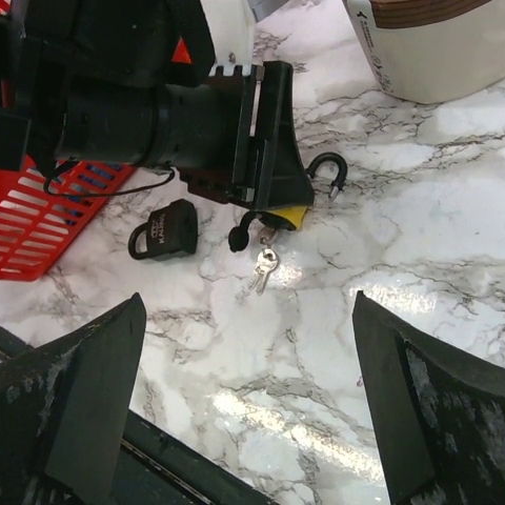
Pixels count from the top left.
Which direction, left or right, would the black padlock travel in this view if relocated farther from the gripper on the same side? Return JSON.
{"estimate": "left"}
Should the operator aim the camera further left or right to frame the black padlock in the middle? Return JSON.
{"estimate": "left"}
